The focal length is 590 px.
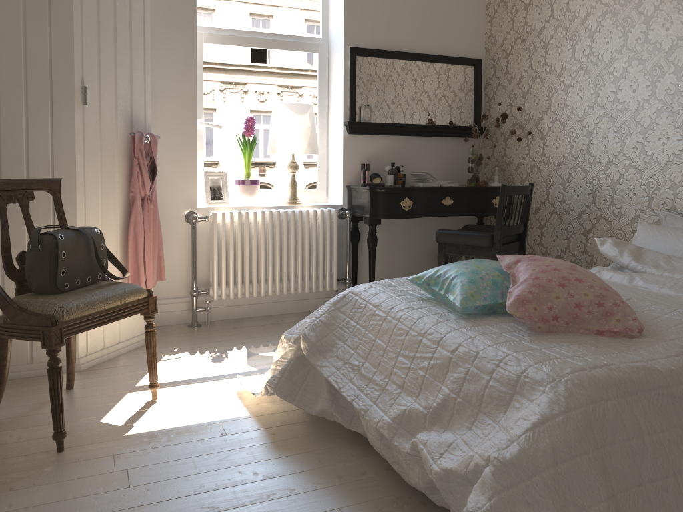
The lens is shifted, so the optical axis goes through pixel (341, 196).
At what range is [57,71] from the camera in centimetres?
262

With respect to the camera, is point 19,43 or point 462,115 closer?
point 19,43

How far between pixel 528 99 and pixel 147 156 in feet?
7.97

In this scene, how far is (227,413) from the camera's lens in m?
2.25

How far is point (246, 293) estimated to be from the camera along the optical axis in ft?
11.5

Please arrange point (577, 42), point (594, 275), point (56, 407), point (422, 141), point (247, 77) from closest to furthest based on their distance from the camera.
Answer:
point (594, 275) < point (56, 407) < point (577, 42) < point (247, 77) < point (422, 141)

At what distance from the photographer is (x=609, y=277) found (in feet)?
7.99

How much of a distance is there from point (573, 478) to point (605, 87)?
8.90ft

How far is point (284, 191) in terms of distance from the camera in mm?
4004

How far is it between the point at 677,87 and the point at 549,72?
91 centimetres

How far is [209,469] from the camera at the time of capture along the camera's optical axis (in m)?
1.84

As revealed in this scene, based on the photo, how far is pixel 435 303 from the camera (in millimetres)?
1916

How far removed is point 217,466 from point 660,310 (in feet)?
4.68

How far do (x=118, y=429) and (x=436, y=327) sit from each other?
1247 millimetres

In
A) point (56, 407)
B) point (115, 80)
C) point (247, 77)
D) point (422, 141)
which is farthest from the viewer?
point (422, 141)

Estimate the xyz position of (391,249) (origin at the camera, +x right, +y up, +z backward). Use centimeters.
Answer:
(34, -36, -408)

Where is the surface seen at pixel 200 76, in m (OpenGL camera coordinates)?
(-0.90, 0.77, -3.74)

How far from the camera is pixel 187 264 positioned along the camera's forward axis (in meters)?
3.53

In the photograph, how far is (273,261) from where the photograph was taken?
3.66 meters

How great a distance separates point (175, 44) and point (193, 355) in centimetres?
177

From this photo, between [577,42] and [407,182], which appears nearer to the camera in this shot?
[577,42]

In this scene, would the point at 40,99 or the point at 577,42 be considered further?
the point at 577,42

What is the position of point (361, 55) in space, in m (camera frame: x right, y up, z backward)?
(0.13, 0.94, -3.90)
